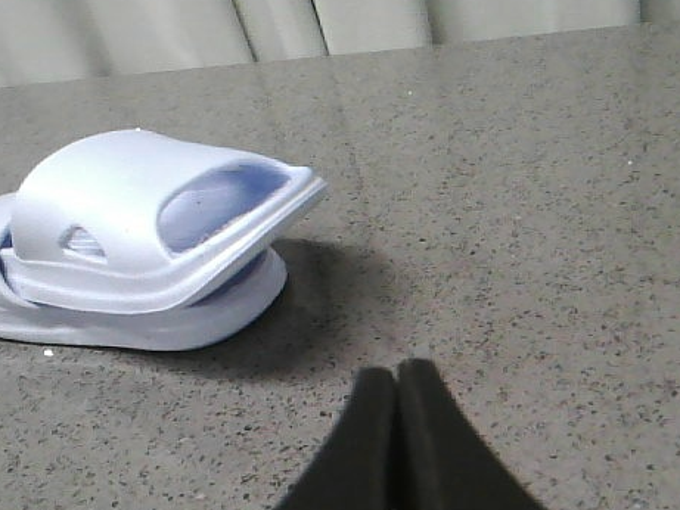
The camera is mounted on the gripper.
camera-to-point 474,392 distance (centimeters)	29
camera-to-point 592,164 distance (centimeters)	40
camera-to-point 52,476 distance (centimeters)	31
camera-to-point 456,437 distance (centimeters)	9
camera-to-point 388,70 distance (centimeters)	58
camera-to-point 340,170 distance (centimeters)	46
